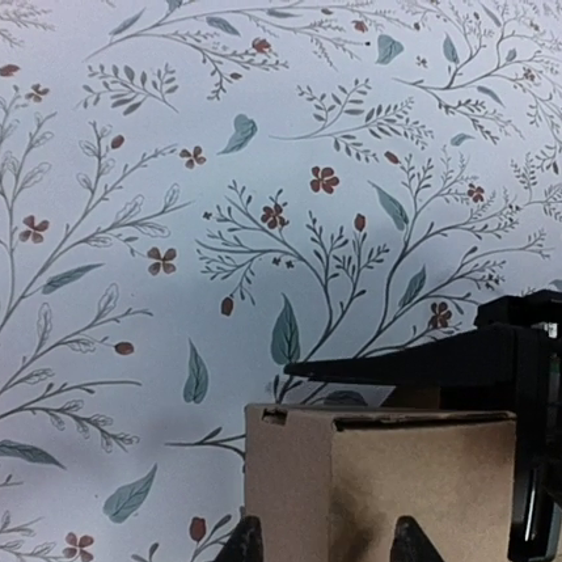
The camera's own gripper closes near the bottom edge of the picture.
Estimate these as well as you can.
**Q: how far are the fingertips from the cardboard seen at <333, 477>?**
0.6 in from the fingertips.

